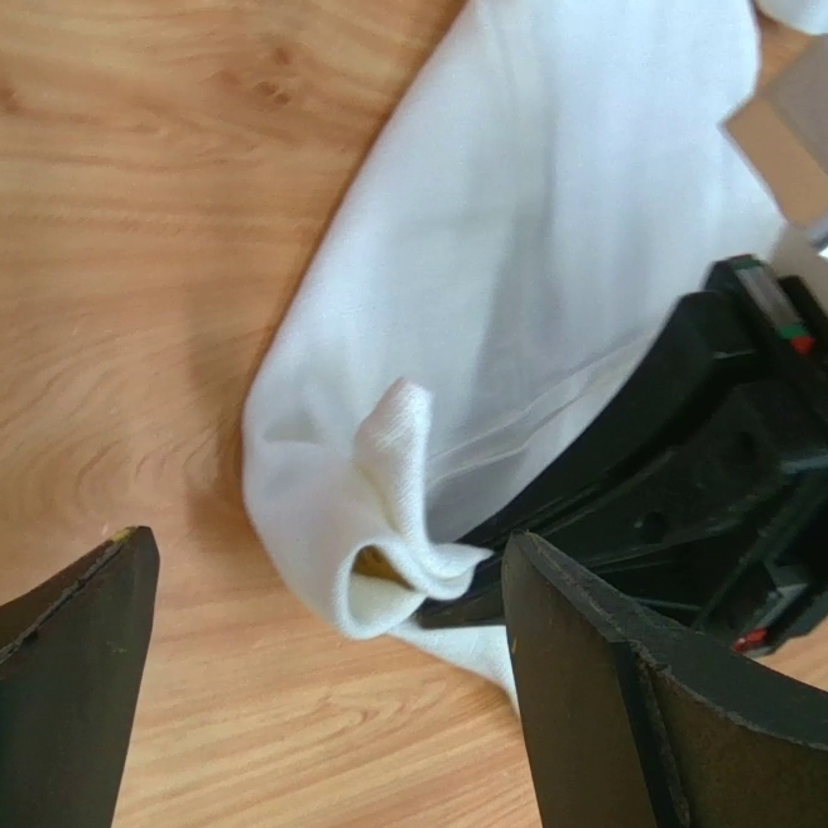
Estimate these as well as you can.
- the cloth at <554, 193> L/R of the jaws: right
- the cloth at <554, 193> along-axis distance ahead of gripper: 18 cm
